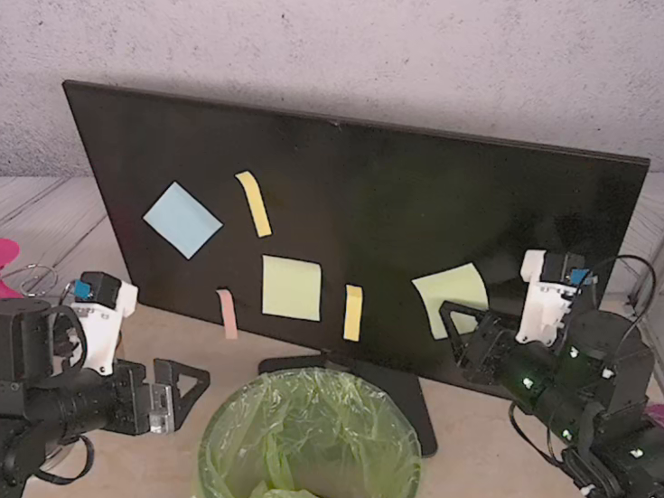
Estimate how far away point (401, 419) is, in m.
0.746
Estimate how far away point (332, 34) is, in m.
0.917
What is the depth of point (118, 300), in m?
0.630
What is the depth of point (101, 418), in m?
0.608
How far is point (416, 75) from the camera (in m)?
0.956
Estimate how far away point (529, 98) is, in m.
0.980
